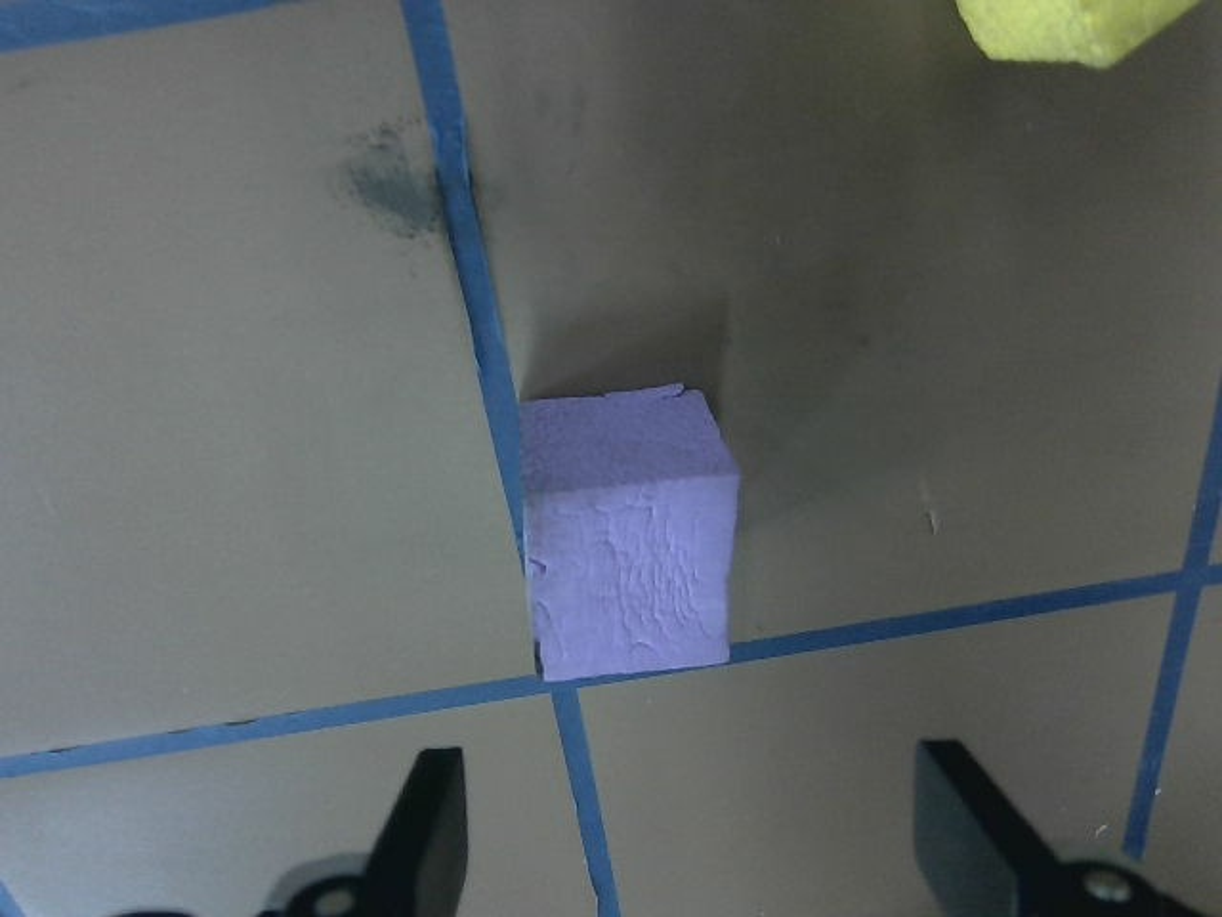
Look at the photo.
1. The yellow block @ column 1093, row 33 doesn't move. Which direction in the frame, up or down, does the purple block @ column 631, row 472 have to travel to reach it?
Up
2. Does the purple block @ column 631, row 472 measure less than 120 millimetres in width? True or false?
True
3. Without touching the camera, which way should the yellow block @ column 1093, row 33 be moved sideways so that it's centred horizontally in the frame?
Left
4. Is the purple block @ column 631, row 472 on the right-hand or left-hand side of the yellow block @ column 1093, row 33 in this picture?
Left
